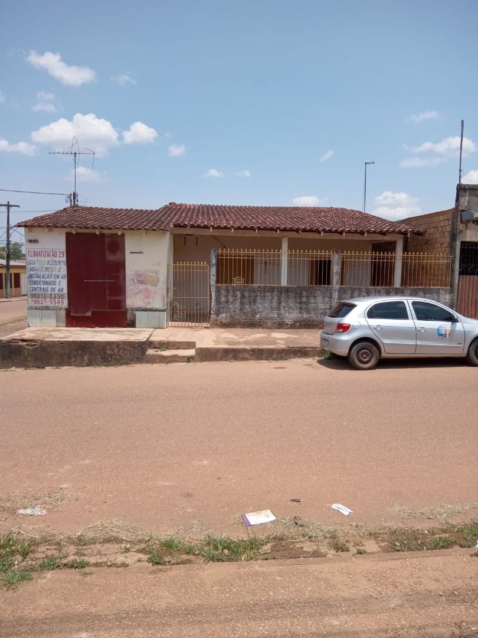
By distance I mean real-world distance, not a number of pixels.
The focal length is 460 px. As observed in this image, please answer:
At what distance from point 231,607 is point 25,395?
18.6ft

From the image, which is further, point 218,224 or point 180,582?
point 218,224

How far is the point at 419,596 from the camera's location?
2699 mm

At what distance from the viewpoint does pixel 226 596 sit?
2.69 m

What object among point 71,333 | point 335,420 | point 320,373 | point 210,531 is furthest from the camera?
point 71,333

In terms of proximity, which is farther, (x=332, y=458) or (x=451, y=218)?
(x=451, y=218)

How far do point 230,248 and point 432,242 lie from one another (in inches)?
282

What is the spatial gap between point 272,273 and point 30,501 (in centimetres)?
1433

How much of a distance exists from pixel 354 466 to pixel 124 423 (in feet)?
9.34

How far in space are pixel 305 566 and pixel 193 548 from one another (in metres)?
0.75

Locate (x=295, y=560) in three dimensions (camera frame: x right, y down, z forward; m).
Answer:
(0.37, 1.59, 3.03)

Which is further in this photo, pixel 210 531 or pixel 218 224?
pixel 218 224

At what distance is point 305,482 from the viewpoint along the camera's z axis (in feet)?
13.5

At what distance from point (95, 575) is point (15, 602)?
1.50 feet

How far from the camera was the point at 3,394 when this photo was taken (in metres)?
7.23

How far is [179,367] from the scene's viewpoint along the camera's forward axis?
31.5 ft

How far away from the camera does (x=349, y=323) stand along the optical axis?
876 cm

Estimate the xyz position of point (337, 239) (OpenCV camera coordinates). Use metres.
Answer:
(3.76, -3.04, 17.62)

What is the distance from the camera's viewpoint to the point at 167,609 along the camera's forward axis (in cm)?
259

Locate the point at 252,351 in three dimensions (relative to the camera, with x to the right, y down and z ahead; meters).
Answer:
(0.30, 0.73, 10.25)

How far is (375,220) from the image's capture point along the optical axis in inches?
660

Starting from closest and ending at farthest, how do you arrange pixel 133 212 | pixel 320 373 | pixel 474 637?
pixel 474 637 → pixel 320 373 → pixel 133 212

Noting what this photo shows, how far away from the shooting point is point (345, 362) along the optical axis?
9.77 m
